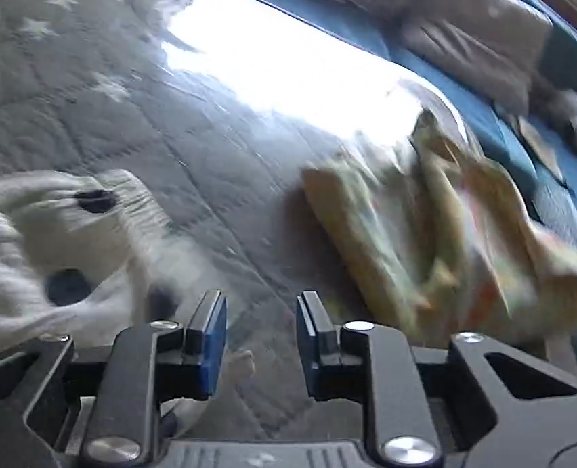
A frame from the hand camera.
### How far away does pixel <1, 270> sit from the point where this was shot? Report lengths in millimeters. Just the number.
186

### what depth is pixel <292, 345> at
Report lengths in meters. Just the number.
0.250

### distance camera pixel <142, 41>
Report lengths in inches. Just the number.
13.4

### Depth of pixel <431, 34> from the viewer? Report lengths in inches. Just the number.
64.3

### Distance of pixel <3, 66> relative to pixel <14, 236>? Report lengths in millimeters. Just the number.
129

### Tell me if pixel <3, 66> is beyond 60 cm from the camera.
No.

